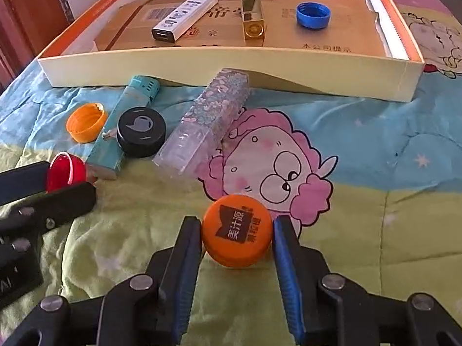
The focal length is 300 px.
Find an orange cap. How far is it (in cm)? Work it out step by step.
Pixel: (237, 230)
Edges: (220, 263), (252, 198)
Apparent size = √((252 - 220)² + (263 - 198)²) = 72 px
True size ≈ 3.0 cm
Depth = focal length × true size / apparent size = 300 × 3.0 / 72 = 12.5 cm
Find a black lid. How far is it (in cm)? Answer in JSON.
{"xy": [142, 126], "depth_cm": 16.8}
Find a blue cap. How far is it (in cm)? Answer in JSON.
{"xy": [313, 16], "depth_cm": 25.4}
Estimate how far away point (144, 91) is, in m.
0.198
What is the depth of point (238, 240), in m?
0.114
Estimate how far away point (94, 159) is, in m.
0.162
